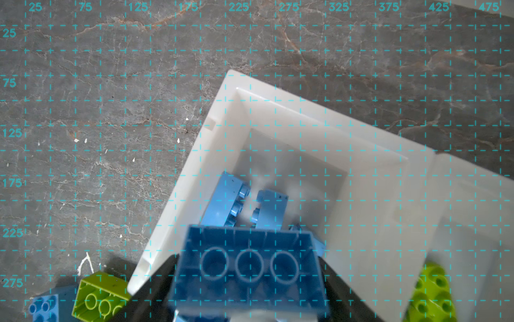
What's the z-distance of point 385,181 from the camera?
I'd say 0.100 m.

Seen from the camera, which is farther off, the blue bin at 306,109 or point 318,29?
Point 318,29, I'd say.

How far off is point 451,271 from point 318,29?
It comes to 0.232 m.

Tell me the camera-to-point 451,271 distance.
It's roughly 0.140 m from the lens.

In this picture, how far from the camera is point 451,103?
It's about 0.160 m away.

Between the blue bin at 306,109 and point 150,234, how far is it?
approx 0.194 m

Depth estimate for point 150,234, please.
Its depth is about 0.194 m.

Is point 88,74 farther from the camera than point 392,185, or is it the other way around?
Point 88,74 is the farther one.

